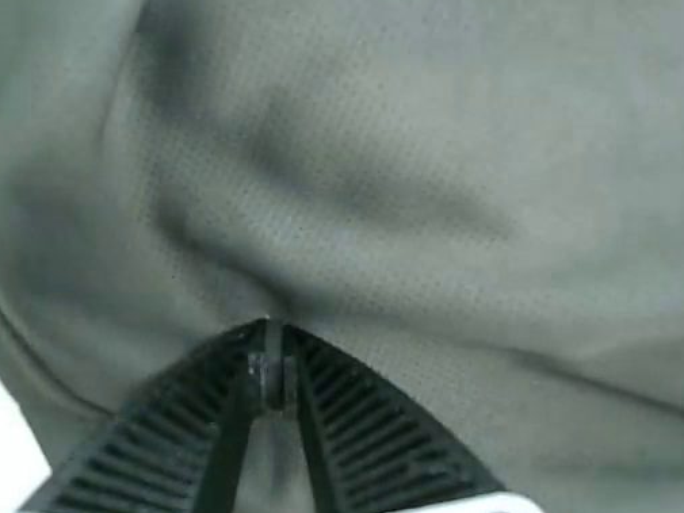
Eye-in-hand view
[INFO] the shirt @ 421,154/the point at 199,464 farther from lens: shirt @ 421,154
[INFO] sensor-to-point at 538,168 distance (centimeters): 12
[INFO] distance camera to the point at 347,313 (centimeters): 12
[INFO] sensor-to-point at 397,37 distance (centimeters): 10
[INFO] the point at 134,306 range from camera (centimeters): 12
[INFO] the point at 440,283 depth (centimeters): 12
[INFO] Euclidean the shirt @ 421,154–the point at 397,37 (centimeters): 2
[INFO] point-to-point distance the point at 390,182–the point at 440,283 (centimeters): 2
